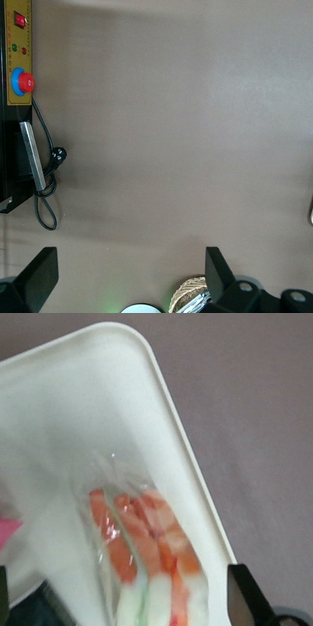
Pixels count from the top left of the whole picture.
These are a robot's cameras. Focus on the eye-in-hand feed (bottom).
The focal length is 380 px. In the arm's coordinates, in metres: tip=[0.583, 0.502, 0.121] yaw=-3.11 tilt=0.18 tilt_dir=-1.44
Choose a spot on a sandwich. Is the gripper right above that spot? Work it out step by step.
Sandwich: pixel (145, 580)
Going straight down, the gripper lands at: (134, 524)
Gap right in the image ≈ 0.007 m
Gap up in the image ≈ -0.037 m
Image right, in the arm's axes = (cos(yaw), sin(yaw)) = (cos(-3.11), sin(-3.11)) = (-1.000, -0.032)
Image up, in the arm's axes = (-sin(yaw), cos(yaw)) = (0.032, -1.000)
Move = gap right × image right + gap up × image up = 0.007 × (-1.000, -0.032) + (-0.037) × (0.032, -1.000) = (-0.008, 0.037) m
Goal = tip + move = (0.583, 0.502) + (-0.008, 0.037) = (0.575, 0.539) m
Length of the move = √((-0.008)² + 0.037²) = 0.038 m
Lined up (within 0.02 m)? 0.038 ≥ 0.02, so no
